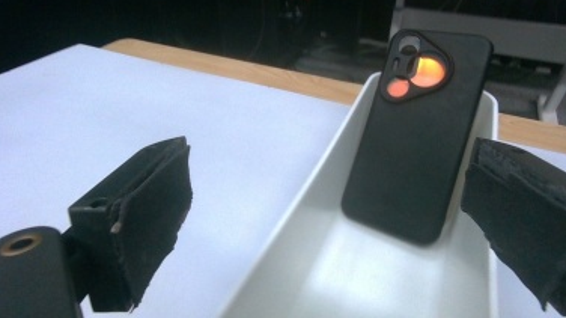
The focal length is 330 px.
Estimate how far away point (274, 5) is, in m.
1.536
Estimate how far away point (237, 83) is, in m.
0.470
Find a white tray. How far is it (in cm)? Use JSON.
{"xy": [334, 270], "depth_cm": 23.8}
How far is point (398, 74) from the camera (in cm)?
26.8
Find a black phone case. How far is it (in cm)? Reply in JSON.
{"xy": [398, 190], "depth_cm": 25.2}
